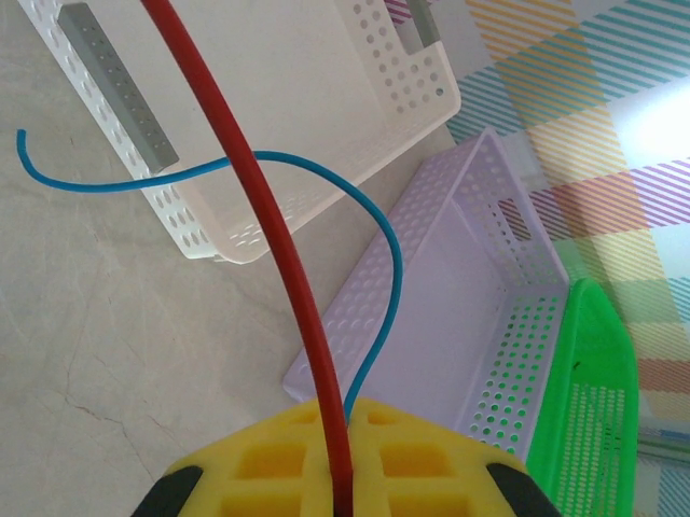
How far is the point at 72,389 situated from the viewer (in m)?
0.243

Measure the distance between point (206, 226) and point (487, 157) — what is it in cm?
34.4

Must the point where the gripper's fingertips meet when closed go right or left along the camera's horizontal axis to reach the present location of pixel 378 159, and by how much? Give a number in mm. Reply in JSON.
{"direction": "right", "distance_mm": 30}

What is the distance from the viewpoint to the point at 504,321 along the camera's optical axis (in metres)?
0.556

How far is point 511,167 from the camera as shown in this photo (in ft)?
1.502

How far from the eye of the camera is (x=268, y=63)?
35.3 cm

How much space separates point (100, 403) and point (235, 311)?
4.08 inches

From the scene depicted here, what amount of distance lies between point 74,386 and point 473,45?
487mm

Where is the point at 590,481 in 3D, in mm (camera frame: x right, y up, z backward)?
(357, -316, -595)

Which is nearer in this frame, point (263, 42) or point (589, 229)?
point (263, 42)

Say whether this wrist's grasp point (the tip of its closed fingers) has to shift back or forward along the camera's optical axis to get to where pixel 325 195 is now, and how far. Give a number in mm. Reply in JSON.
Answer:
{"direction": "forward", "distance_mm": 194}

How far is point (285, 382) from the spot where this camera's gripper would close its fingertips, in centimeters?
24.9

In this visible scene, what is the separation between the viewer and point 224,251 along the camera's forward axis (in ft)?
0.739

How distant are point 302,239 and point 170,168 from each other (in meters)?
0.164

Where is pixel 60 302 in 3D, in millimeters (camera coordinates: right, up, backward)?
(-162, -25, -244)

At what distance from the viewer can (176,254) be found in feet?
0.955

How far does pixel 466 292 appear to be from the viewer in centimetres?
52.0

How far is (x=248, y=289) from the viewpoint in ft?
1.068

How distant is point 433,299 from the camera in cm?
47.5

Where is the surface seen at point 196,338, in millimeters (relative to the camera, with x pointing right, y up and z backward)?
(-99, -55, -295)

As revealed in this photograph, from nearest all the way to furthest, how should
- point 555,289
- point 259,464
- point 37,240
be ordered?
point 259,464 < point 37,240 < point 555,289

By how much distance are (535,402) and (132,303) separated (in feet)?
1.341

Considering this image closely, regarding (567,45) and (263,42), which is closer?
(263,42)

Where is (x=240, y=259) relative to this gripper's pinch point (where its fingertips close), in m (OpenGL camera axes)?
(-0.054, 0.036, -0.139)

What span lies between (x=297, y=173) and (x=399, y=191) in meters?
0.137

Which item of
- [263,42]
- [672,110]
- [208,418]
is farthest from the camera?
[672,110]
